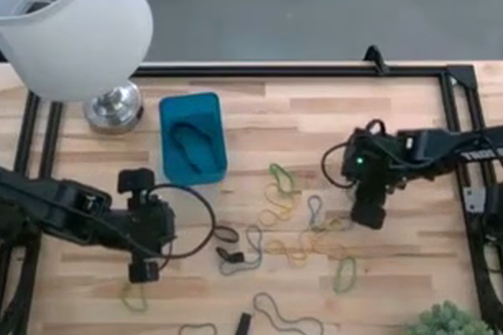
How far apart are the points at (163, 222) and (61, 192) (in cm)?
16.3
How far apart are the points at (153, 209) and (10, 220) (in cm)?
27.8
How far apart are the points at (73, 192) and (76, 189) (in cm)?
0.6
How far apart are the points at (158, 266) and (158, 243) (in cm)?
3.9
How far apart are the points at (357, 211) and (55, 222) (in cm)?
53.2
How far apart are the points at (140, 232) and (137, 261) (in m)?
0.13
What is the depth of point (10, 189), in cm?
70.3
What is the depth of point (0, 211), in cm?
88.8
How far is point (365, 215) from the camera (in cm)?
96.0
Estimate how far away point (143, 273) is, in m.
0.83
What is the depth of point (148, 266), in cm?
83.7
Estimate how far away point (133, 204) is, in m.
0.88
